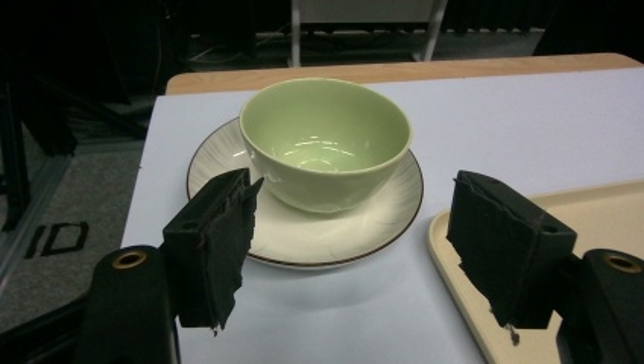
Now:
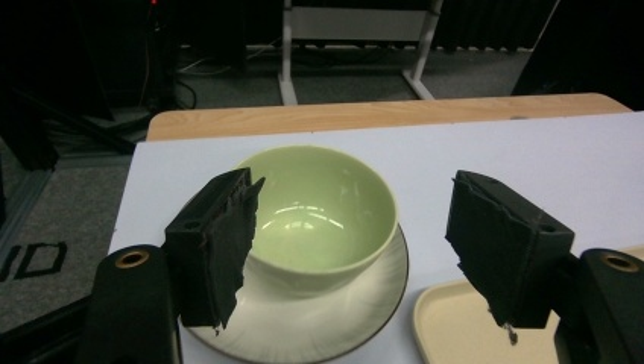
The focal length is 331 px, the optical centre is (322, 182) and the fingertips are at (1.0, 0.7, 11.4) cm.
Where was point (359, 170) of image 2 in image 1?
[371, 98]
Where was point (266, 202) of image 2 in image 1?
[284, 135]
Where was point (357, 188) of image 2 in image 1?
[370, 116]
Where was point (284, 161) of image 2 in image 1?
[296, 94]
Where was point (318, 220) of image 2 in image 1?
[332, 153]
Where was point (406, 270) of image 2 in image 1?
[420, 191]
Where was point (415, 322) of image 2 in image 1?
[430, 238]
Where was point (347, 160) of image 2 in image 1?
[360, 89]
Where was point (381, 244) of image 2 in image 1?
[394, 156]
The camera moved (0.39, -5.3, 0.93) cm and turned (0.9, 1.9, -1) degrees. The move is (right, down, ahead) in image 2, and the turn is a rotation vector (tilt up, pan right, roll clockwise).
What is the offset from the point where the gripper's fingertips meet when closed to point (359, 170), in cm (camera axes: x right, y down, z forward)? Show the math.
In image 1: (371, 98)
Lens distortion: small
With the camera's turn undone = (371, 98) rotated by (-0.9, -1.9, 1) degrees = (361, 105)
Shift in y = 105 − 170 = -65 px
Pixels from centre = 105 − 182 = -77 px
Depth = (focal length × move down − pixels from centre × move ahead) ÷ shift = (331 × (-5.3) − (-77) × 0.93) ÷ (-65) = (-1754.3 − (-71.61)) ÷ (-65) = -1682.69 ÷ (-65) = 25.9 cm
Right of the camera = (x − centre x) × depth ÷ focal length = (359 − 322) × 25.9 ÷ 331 = 2.9 cm
Down from the camera = (y − centre y) × depth ÷ focal length = (170 − 182) × 25.9 ÷ 331 = -0.9 cm
From the fingertips = (right, down, depth) − fingertips = (2.9, -0.9, 25.9) − (1.0, 0.7, 11.4) = (1.9, -1.6, 14.5) cm
Would the fingertips close on that exact spot? no
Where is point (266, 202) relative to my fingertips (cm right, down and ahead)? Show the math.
In image 1: (284, 135)
Lens distortion: small
With the camera's turn undone = (284, 135) rotated by (-0.9, -1.9, 1) degrees = (274, 139)
Shift in y = 139 − 202 = -63 px
Pixels from centre = 139 − 182 = -43 px
Depth = (focal length × move down − pixels from centre × move ahead) ÷ shift = (331 × (-5.3) − (-43) × 0.93) ÷ (-63) = (-1754.3 − (-39.99)) ÷ (-63) = -1714.31 ÷ (-63) = 27.2 cm
Right of the camera = (x − centre x) × depth ÷ focal length = (266 − 322) × 27.2 ÷ 331 = -4.6 cm
Down from the camera = (y − centre y) × depth ÷ focal length = (202 − 182) × 27.2 ÷ 331 = 1.6 cm
From the fingertips = (right, down, depth) − fingertips = (-4.6, 1.6, 27.2) − (1.0, 0.7, 11.4) = (-5.6, 0.9, 15.8) cm
Would the fingertips close on that exact spot? no
